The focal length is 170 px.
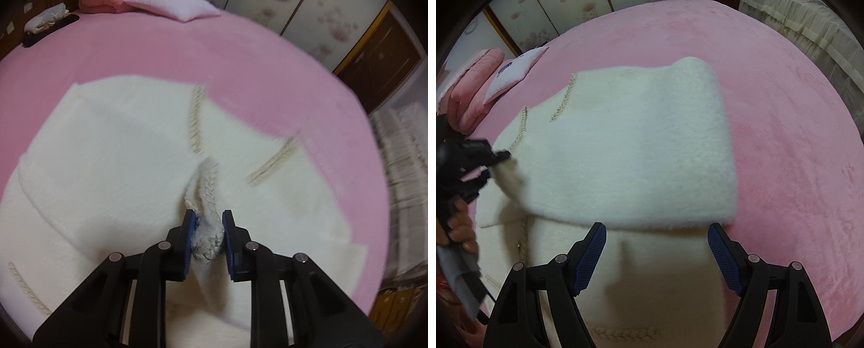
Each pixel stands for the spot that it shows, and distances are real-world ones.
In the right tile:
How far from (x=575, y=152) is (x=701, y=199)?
0.145 metres

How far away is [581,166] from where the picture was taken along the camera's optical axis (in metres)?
0.168

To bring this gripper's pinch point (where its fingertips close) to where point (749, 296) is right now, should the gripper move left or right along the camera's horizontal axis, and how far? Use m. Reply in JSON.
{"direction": "right", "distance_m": 0.039}

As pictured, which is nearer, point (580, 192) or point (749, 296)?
point (749, 296)

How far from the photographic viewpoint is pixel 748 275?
2.41 inches

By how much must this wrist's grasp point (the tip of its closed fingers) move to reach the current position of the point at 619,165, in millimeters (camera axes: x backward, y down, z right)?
(-33, -48, -33)

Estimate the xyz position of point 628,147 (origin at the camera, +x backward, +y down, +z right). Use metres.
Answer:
(-0.168, -0.031, -0.024)

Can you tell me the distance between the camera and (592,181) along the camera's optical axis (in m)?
0.161

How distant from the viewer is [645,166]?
0.155 metres

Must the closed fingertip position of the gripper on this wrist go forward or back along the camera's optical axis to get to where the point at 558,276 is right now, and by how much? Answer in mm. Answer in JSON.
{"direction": "back", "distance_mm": 72}

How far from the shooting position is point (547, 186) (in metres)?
0.164

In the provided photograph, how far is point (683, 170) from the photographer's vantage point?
0.465 feet

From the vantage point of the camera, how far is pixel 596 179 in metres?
0.161

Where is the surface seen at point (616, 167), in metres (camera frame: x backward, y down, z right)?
(-0.162, -0.010, -0.035)

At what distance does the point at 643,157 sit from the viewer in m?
0.159

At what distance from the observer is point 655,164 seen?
15.3 cm

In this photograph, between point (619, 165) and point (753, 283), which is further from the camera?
point (619, 165)

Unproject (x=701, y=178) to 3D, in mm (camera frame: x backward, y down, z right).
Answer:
(-136, 1, 42)

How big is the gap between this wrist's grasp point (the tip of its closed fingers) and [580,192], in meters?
0.084

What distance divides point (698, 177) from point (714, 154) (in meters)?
0.027

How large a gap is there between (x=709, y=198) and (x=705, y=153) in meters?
0.040

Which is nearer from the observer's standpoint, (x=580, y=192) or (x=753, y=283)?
(x=753, y=283)

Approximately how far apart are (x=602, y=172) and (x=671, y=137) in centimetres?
7.8

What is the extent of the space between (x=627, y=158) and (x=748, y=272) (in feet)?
0.466

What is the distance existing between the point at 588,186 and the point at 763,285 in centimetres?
16.5
